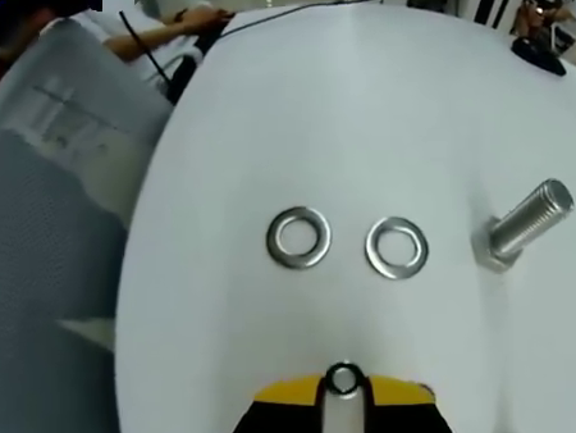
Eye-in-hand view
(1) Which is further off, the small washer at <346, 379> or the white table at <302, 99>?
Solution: the white table
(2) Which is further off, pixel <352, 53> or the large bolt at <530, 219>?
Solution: pixel <352, 53>
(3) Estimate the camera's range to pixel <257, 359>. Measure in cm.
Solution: around 12.3 cm
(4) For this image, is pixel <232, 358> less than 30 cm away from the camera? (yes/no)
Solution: yes
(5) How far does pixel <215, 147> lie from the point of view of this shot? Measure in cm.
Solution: around 19.4 cm
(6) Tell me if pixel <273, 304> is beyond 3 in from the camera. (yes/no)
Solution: yes
